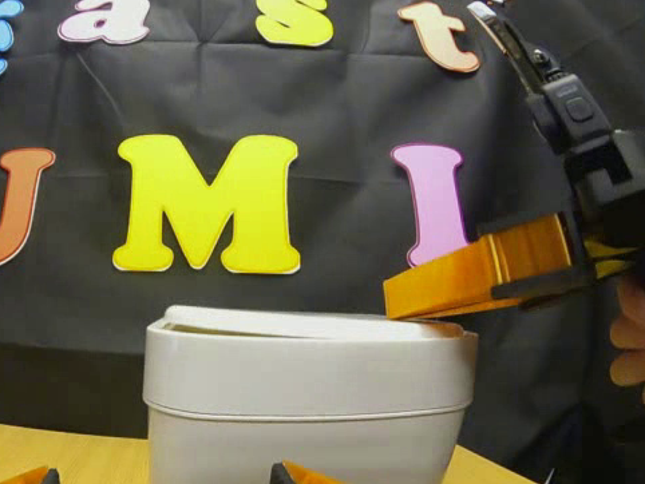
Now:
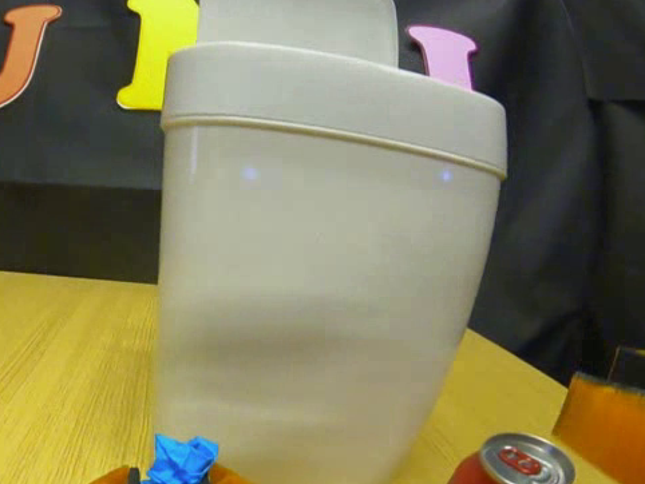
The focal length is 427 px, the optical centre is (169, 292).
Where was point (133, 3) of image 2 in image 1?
[123, 149]
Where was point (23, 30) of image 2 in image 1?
[18, 177]
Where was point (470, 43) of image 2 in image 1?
[455, 155]
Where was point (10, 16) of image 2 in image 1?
[5, 160]
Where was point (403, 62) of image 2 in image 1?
[388, 193]
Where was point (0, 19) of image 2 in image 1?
out of view
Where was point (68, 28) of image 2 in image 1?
[62, 178]
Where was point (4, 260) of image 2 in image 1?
[11, 413]
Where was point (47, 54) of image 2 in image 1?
[43, 207]
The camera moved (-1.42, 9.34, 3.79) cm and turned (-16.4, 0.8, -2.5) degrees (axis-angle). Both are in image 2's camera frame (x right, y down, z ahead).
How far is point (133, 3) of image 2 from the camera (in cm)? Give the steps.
Same point in image 1: (123, 149)
Lens distortion: too large to triangulate
Depth ≈ 60.7 cm
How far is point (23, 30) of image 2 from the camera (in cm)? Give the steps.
Same point in image 1: (18, 177)
Lens distortion: too large to triangulate
Depth ≈ 63.0 cm
